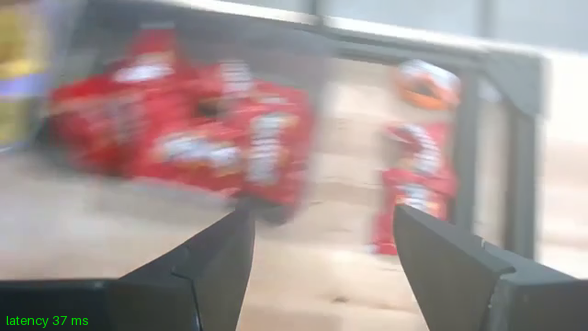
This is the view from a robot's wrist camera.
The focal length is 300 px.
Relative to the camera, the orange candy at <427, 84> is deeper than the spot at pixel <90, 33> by 52 millimetres.
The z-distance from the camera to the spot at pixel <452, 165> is 275 millimetres.
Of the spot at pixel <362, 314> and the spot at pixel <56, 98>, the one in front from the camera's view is the spot at pixel <56, 98>.
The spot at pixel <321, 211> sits 278 millimetres from the camera.
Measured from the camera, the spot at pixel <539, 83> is 277 millimetres away.
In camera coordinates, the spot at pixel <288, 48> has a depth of 277 millimetres.
